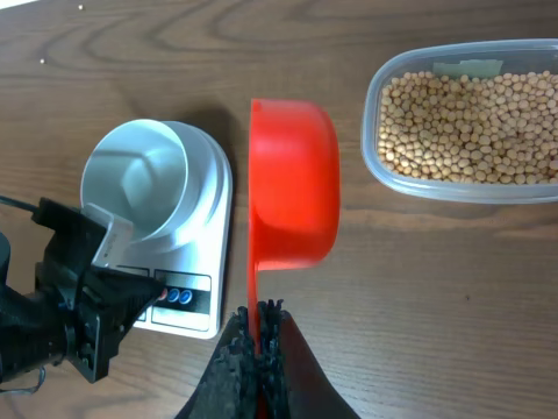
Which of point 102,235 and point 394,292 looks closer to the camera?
point 102,235

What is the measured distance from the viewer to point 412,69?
312 millimetres

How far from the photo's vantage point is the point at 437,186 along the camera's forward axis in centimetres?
27.9

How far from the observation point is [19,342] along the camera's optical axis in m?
0.243

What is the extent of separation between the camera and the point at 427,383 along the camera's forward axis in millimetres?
319

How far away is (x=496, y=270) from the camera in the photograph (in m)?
0.323

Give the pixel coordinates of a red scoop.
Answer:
(292, 186)

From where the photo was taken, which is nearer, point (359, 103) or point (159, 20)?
point (359, 103)

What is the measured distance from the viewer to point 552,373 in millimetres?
300

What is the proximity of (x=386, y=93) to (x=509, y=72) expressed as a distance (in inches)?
3.75

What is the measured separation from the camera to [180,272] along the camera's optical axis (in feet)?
1.234

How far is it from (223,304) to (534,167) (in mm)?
288

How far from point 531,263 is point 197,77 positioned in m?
0.385

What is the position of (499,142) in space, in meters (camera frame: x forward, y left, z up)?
(0.294, -0.164, 0.050)

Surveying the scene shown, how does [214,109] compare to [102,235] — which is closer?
[102,235]

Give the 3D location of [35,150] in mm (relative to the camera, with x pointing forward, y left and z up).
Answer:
(499, 340, 82)

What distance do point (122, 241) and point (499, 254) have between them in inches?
12.10

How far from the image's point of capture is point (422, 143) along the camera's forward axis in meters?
0.306
